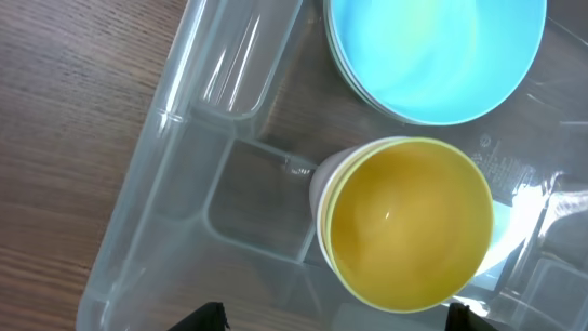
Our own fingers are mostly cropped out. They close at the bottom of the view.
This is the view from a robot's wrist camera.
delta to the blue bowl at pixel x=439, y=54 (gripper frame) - right by 6.7 cm, up by 5.4 cm, forward by 17.7 cm
